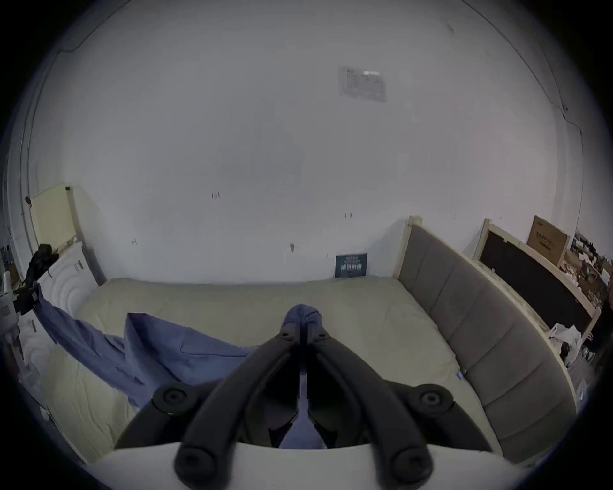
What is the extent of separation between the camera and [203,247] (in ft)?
2.681

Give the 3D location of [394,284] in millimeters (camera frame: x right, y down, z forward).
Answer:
(450, 198, 850)

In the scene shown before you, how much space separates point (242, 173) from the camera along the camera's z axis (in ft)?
2.279

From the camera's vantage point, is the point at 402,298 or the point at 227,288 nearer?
the point at 402,298

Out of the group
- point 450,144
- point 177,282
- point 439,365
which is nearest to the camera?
point 439,365

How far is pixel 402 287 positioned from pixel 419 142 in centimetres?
72.7

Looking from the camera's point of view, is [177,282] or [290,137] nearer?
[290,137]

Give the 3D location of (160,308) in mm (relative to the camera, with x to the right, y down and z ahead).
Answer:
(-720, 309, 669)

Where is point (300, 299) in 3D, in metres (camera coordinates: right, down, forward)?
(-0.029, 0.241, 0.793)

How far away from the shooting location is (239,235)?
2.676 ft

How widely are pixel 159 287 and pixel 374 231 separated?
4.064 ft

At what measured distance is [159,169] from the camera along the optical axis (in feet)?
2.024

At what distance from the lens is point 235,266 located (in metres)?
0.885

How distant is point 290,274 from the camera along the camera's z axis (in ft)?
3.072

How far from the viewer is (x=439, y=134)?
65.4 cm

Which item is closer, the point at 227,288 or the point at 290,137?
the point at 290,137

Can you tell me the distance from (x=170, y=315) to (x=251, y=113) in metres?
0.946

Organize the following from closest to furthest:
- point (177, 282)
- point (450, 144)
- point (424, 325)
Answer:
point (424, 325) → point (450, 144) → point (177, 282)

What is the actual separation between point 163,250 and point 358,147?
1103 mm

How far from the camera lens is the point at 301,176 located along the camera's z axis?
729 millimetres

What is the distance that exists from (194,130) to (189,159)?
0.426 ft

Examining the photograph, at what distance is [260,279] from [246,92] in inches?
35.03

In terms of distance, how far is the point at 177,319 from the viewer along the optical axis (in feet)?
2.050
